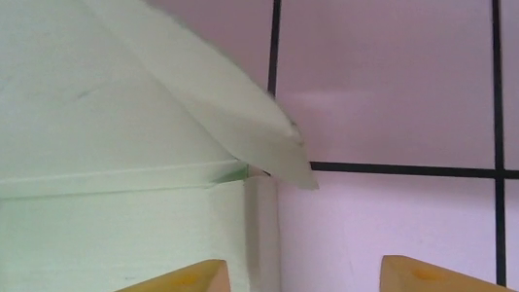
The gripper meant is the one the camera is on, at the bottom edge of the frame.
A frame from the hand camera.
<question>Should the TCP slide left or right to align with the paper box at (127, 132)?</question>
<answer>Easy: left.</answer>
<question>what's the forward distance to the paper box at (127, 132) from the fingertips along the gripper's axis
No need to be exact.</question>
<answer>It's 9 cm.</answer>
